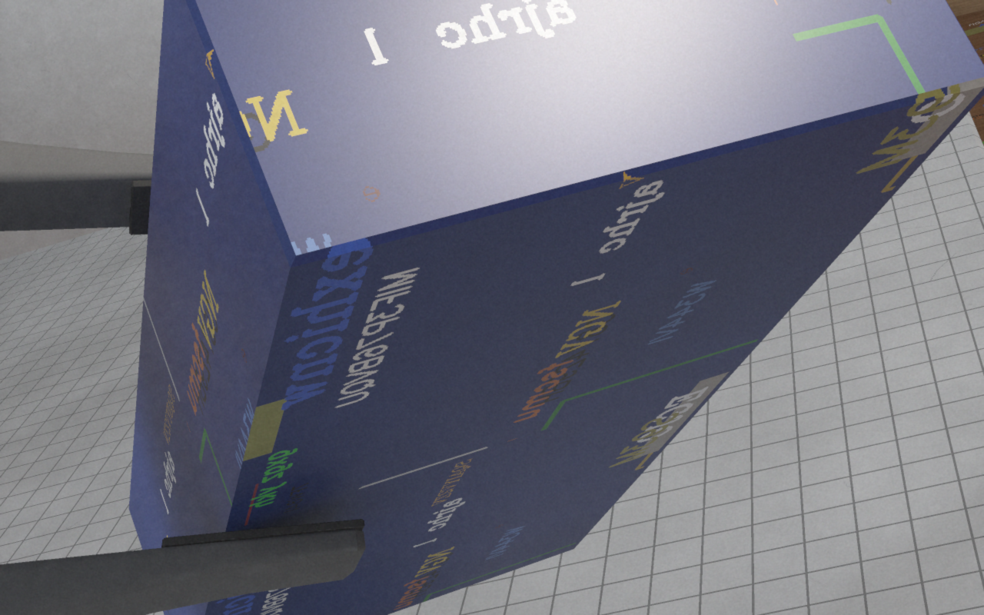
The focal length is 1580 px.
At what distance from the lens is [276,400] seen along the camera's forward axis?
0.633 ft

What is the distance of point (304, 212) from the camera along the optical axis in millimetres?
162

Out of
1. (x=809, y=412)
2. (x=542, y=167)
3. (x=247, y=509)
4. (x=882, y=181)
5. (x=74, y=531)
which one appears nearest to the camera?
(x=542, y=167)

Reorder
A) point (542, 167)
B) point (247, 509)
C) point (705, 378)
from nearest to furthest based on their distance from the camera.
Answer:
point (542, 167)
point (247, 509)
point (705, 378)

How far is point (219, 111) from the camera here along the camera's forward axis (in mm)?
170

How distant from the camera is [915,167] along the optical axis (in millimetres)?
209

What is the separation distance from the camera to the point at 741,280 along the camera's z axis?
0.735 feet

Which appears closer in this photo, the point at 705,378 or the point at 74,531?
the point at 705,378

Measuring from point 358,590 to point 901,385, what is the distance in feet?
0.65

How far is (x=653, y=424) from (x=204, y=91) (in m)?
0.13

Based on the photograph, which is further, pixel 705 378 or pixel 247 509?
pixel 705 378

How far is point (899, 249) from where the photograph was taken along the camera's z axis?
1.724ft

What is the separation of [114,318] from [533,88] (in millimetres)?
614

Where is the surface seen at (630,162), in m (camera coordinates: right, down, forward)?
(0.015, -0.016, 0.174)

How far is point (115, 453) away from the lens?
60.2cm

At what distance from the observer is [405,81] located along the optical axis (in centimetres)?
17.2

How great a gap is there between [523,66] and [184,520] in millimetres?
127

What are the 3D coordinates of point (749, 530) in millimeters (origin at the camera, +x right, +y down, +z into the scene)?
(66, 57, 404)

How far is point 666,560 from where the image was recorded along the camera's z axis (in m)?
0.40

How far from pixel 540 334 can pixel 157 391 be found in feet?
0.26

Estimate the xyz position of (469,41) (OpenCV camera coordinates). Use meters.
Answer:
(-0.003, -0.030, 0.176)

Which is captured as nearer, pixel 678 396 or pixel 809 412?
pixel 678 396
